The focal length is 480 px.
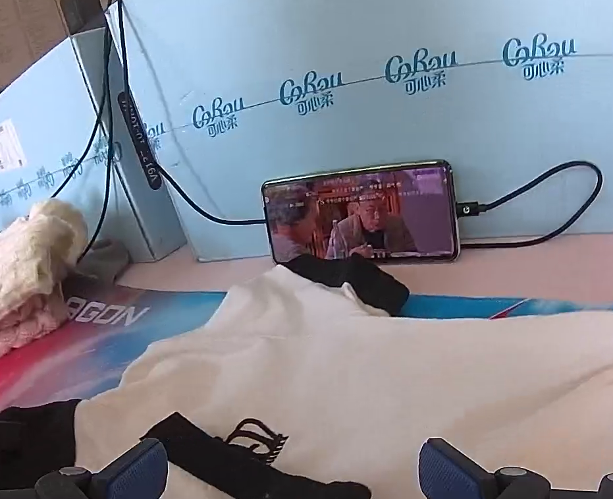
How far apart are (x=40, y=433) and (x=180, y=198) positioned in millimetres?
270

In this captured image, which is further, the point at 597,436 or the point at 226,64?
the point at 226,64

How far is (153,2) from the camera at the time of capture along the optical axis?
384mm

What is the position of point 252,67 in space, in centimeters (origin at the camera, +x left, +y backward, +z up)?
(4.2, -38.3, 15.0)

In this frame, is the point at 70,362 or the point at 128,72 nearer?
the point at 70,362

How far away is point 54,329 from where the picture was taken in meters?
0.441

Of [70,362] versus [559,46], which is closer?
[559,46]

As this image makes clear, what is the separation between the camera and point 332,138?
386mm

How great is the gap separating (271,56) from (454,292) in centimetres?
22.8

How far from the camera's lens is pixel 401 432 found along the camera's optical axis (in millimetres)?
203

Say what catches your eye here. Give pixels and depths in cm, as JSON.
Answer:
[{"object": "phone", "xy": [363, 213], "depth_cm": 38.3}, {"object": "blue boxes", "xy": [438, 22], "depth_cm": 31.8}, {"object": "table", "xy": [569, 265], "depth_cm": 30.9}]

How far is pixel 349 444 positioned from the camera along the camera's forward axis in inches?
8.05

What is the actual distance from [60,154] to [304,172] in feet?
1.121

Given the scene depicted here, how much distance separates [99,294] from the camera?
48.0 cm

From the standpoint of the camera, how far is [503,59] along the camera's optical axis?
0.313m

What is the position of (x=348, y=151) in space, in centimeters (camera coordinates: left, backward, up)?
(-3.3, -38.6, 7.8)

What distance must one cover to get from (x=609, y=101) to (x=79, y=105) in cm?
50.2

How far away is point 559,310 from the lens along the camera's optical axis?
10.43 inches
